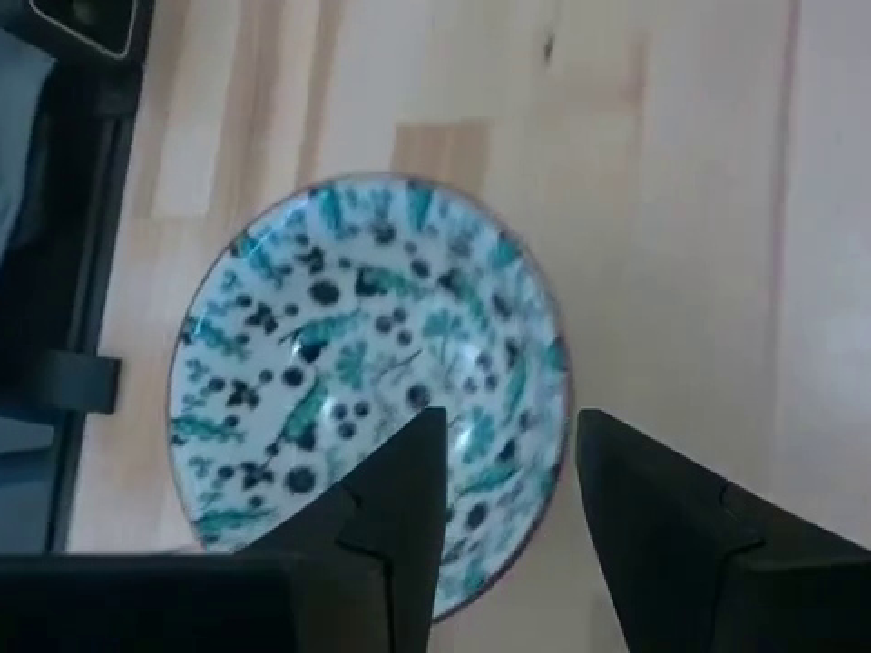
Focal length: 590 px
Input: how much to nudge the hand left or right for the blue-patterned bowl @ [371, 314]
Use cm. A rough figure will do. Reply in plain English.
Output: Laterally, the blue-patterned bowl lies away from the gripper tips by 4cm left.
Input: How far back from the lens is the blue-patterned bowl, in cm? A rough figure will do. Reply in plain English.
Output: The distance between the lens and the blue-patterned bowl is 20cm.
